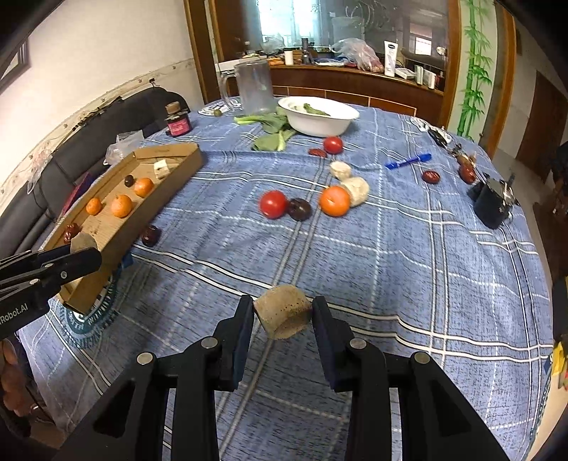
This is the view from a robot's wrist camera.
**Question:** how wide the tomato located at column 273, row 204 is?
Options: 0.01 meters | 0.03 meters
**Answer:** 0.03 meters

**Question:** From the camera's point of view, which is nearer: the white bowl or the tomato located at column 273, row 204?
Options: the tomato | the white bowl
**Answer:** the tomato

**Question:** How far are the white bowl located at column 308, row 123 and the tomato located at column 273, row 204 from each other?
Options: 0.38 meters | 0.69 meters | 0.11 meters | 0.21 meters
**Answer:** 0.21 meters

